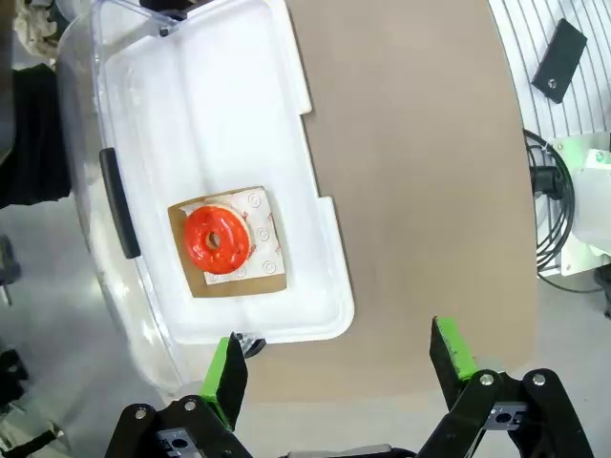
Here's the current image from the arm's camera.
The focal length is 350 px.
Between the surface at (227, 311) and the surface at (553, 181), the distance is 53.3 cm.
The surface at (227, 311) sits 47.4 cm from the camera.
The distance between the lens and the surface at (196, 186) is 44.6 cm.
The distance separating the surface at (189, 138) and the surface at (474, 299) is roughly 42.8 cm.
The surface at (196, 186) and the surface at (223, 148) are 6.6 cm apart.
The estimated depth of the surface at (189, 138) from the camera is 43.2 cm.
